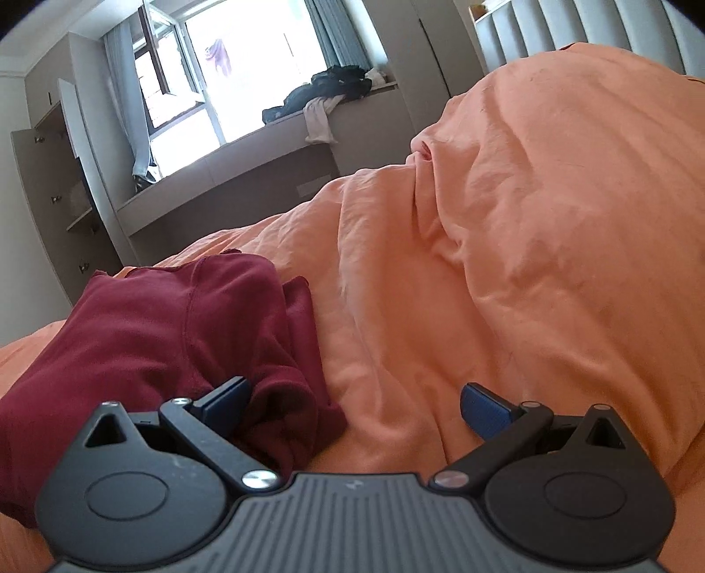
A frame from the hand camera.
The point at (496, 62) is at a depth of 98 centimetres.
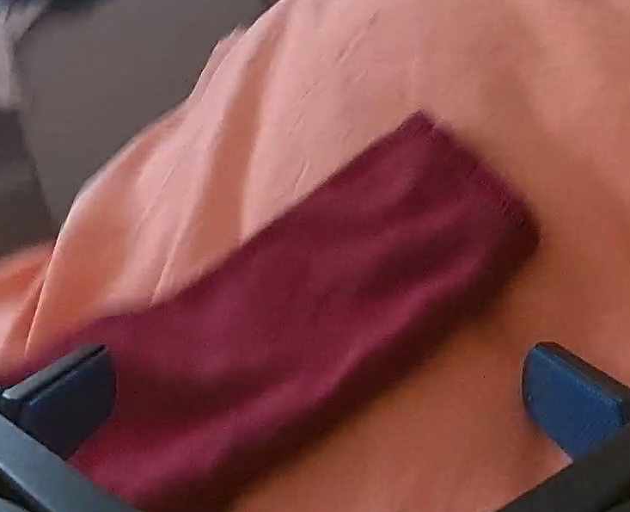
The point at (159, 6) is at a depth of 160 centimetres.
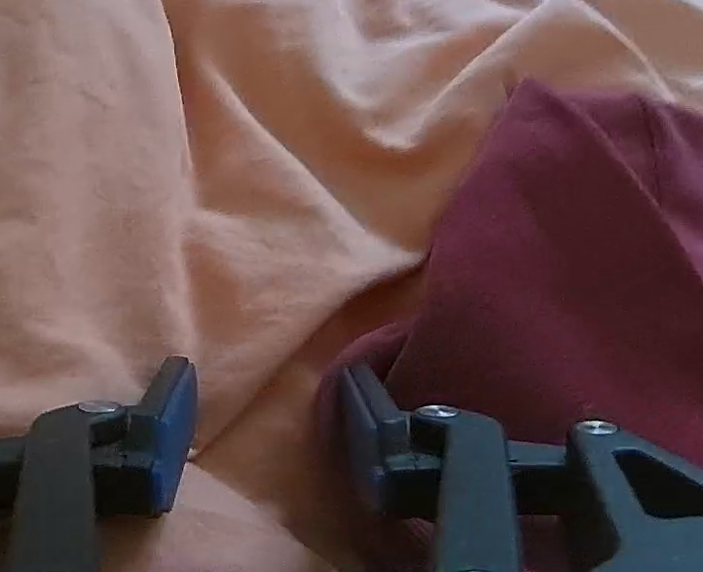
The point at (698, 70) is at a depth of 36 centimetres.
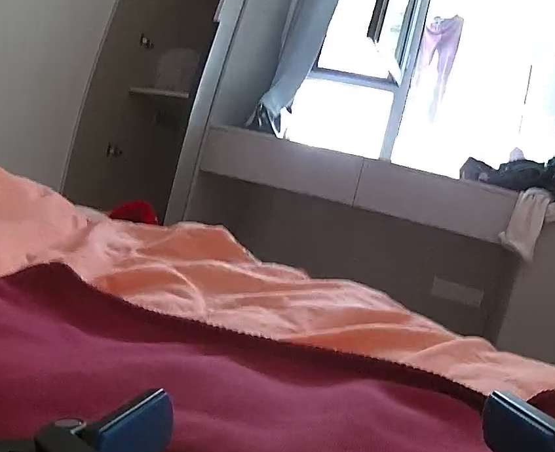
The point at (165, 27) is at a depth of 237 centimetres.
